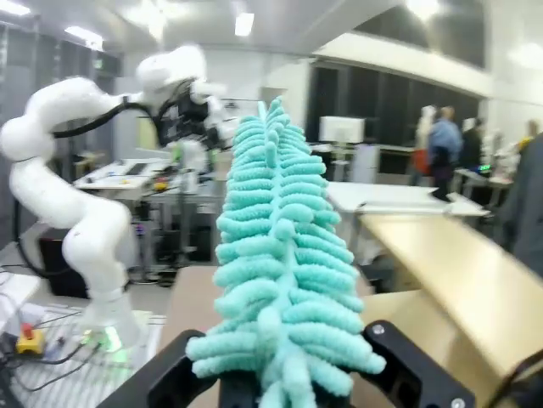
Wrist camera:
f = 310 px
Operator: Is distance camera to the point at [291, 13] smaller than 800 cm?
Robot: Yes
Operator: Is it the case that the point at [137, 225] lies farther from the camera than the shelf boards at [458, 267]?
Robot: Yes
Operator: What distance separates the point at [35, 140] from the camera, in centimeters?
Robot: The point at [35, 140] sits about 56.7 cm away.
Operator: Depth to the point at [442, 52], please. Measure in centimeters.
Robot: Looks like 517.0 cm.
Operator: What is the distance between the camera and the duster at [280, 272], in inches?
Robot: Close to 3.9 in.
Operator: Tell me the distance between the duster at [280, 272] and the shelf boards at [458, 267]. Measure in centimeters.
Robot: About 34.4 cm, straight-line.
